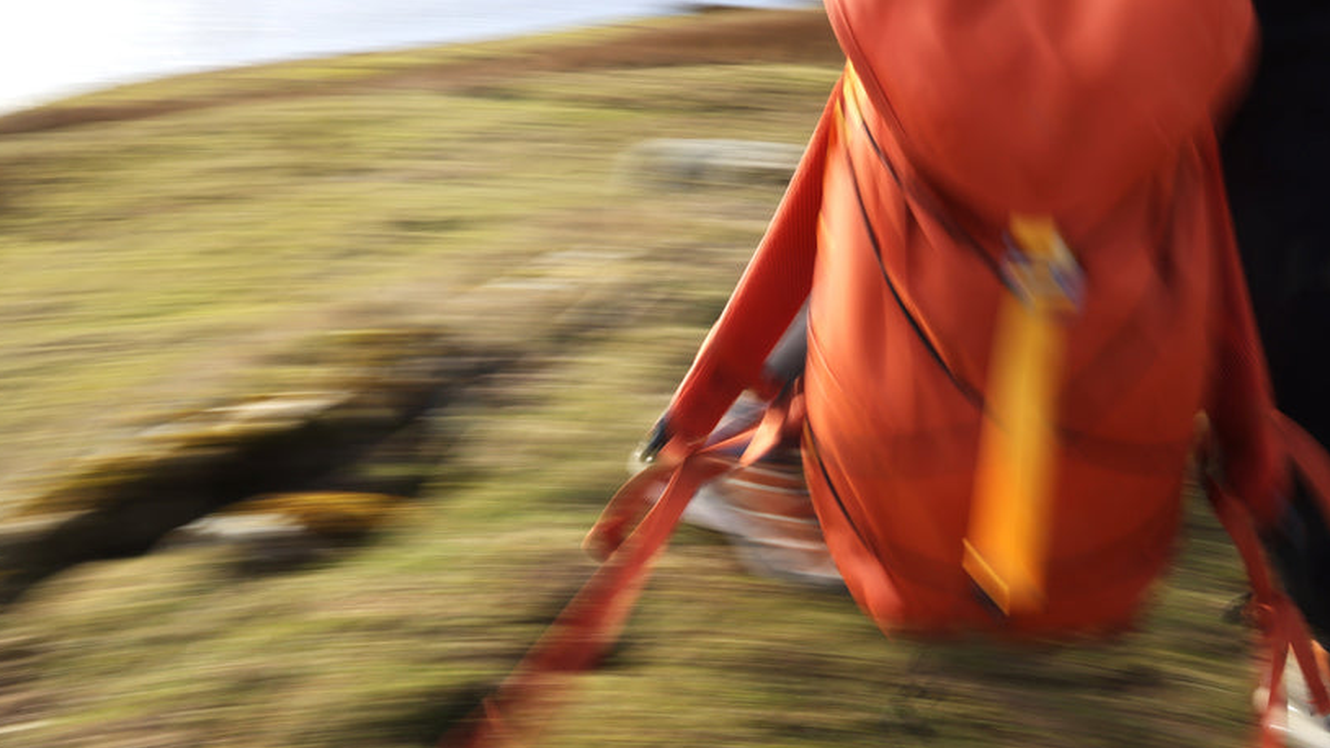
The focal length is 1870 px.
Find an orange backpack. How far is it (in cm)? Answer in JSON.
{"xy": [1000, 317], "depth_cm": 119.0}
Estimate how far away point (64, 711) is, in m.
1.52
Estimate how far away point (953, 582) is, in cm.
123.0
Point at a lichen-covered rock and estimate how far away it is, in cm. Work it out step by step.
Pixel: (319, 513)
Endpoints: (205, 520), (407, 513)
Apparent size = sqrt((407 - 205)^2 + (520 - 513)^2) = 202 px
Physical size ≈ 19.8 cm
Distance from the camera = focal length * physical size / apparent size = 1870 * 19.8 / 202 = 183.3 cm
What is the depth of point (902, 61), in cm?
118.2
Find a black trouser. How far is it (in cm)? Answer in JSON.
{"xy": [1325, 226], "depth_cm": 145.0}
